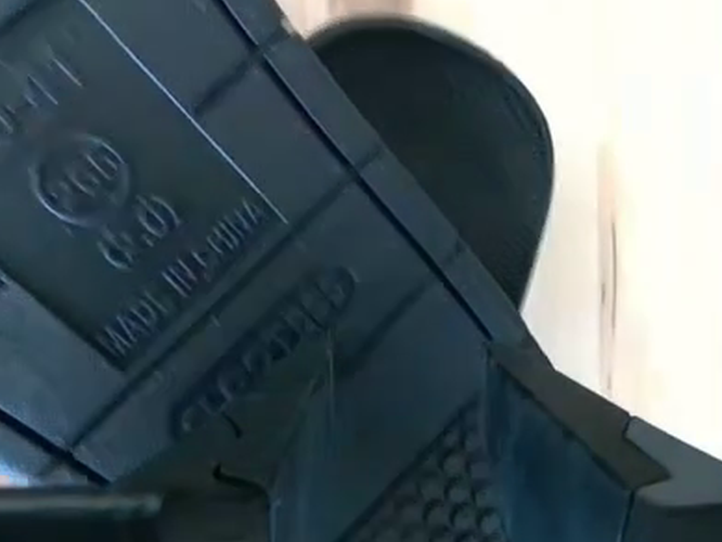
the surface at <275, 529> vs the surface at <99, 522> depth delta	0.03 m.
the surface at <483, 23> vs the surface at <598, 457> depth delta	0.09 m.
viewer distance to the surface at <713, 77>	0.18 m.
